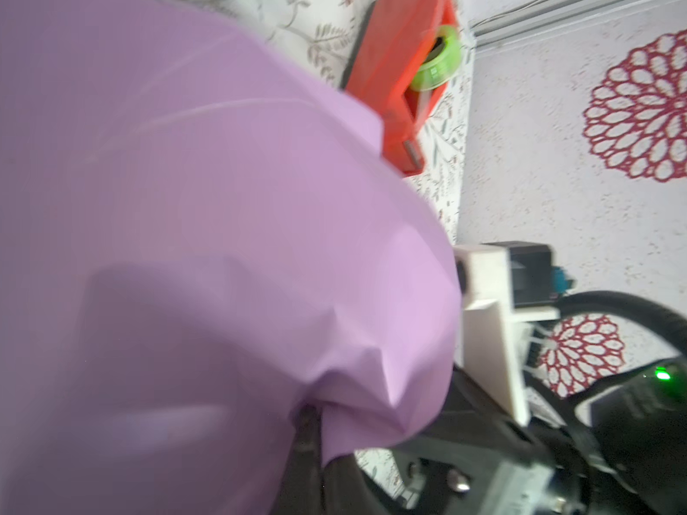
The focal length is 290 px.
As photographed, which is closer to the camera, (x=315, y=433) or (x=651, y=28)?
(x=315, y=433)

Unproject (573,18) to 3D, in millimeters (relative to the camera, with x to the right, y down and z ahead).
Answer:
(387, -378, 516)

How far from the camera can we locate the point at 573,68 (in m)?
0.528

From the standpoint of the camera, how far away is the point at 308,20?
208 millimetres

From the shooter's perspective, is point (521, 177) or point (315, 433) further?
point (521, 177)

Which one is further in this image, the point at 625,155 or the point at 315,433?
the point at 625,155

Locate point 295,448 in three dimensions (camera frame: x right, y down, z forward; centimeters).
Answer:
(-1.2, 4.5, 7.2)

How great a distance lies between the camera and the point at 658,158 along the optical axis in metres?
0.474

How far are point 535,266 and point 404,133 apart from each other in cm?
11.2

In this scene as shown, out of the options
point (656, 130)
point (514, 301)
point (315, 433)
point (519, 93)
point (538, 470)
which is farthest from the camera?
point (519, 93)

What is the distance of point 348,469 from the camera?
0.215ft

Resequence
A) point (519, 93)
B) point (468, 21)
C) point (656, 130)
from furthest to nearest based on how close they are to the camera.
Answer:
point (519, 93)
point (468, 21)
point (656, 130)

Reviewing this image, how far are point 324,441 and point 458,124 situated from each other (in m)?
0.555

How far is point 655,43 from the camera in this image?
1.561 feet

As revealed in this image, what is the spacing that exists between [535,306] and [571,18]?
24.33 inches

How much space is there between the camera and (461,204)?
62.3 cm

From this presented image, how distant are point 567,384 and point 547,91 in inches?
19.08

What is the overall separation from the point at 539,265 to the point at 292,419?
0.133 meters

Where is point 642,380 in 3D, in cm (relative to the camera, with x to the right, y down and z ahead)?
(14.9, 5.7, 15.7)

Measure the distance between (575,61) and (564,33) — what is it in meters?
0.052

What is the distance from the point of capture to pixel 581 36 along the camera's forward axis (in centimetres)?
52.3

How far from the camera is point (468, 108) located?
55.8 cm

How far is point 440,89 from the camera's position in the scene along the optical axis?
0.823ft
